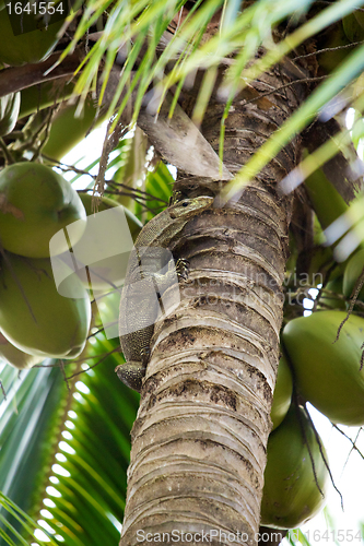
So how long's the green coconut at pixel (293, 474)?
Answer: Approximately 0.8 feet.
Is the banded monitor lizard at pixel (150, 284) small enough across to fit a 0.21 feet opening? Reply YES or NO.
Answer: NO.
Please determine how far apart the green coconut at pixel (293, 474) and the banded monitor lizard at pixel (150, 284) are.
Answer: That's roughly 1.6 feet.
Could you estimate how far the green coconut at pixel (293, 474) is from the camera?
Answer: It's about 5.6 feet away.
